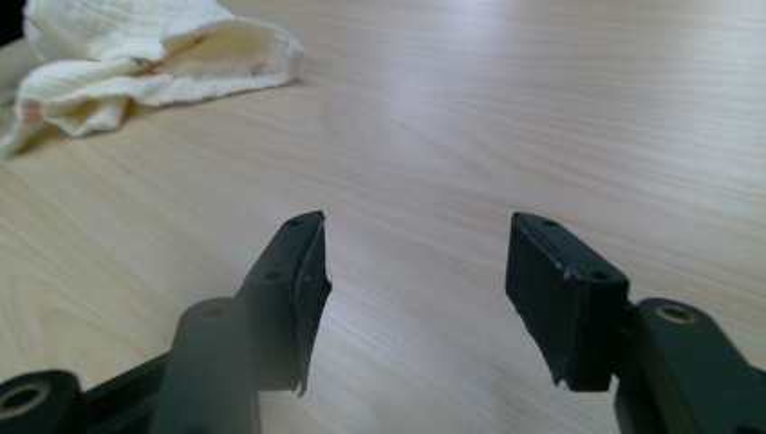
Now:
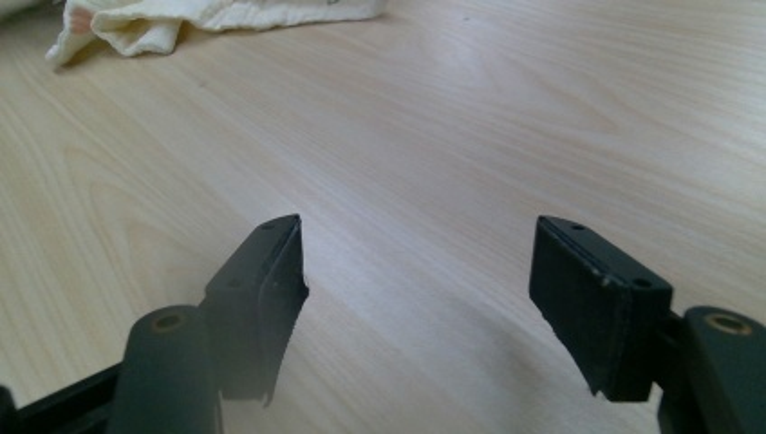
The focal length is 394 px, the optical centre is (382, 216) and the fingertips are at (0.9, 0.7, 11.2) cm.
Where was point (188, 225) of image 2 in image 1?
[107, 304]
